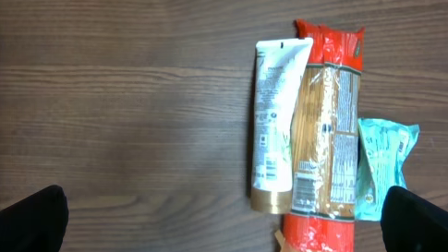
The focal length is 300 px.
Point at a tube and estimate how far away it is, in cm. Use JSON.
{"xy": [283, 54], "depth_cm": 37.3}
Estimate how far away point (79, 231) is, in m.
0.360
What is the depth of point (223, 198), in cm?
37.8
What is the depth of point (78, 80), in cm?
37.9
